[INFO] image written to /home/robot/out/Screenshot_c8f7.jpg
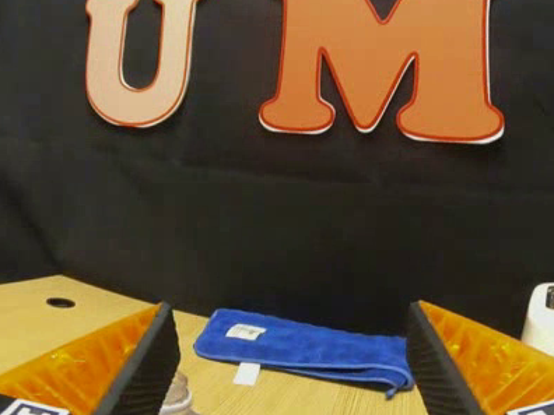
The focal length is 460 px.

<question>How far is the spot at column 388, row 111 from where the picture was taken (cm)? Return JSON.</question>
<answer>{"result_cm": 55.1}</answer>
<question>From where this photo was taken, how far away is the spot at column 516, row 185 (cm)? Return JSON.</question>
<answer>{"result_cm": 50.5}</answer>
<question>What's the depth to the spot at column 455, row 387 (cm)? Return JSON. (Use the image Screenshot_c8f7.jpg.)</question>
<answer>{"result_cm": 9.8}</answer>
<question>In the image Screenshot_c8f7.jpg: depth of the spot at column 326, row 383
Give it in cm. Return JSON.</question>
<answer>{"result_cm": 52.4}</answer>
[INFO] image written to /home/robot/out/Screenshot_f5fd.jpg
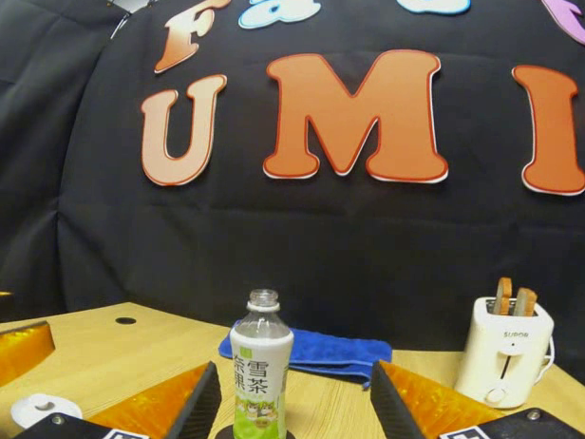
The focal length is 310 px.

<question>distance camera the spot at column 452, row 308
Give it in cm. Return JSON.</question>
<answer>{"result_cm": 45.1}</answer>
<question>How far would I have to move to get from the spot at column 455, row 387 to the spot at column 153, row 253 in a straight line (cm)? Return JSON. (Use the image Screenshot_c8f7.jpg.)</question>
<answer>{"result_cm": 69.1}</answer>
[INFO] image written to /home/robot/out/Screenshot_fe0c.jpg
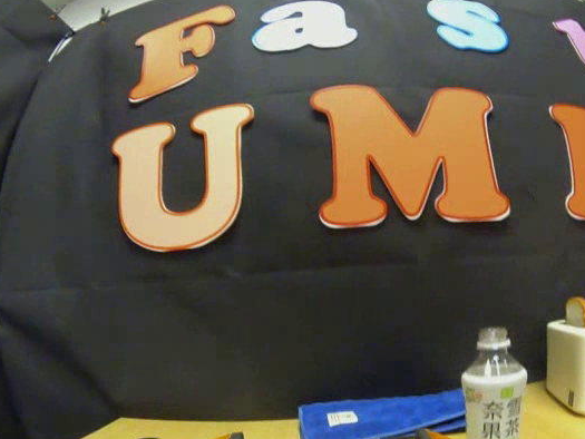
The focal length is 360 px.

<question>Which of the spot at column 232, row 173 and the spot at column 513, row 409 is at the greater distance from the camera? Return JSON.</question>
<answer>{"result": "spot at column 232, row 173"}</answer>
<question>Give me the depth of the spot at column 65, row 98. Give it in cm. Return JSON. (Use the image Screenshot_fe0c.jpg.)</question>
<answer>{"result_cm": 71.4}</answer>
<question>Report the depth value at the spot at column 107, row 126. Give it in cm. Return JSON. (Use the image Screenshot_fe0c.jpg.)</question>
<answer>{"result_cm": 70.1}</answer>
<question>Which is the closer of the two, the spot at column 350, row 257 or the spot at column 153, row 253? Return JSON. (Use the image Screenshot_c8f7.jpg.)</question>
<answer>{"result": "spot at column 350, row 257"}</answer>
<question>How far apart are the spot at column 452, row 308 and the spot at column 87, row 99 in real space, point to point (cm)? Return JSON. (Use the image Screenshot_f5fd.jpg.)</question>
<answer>{"result_cm": 127.7}</answer>
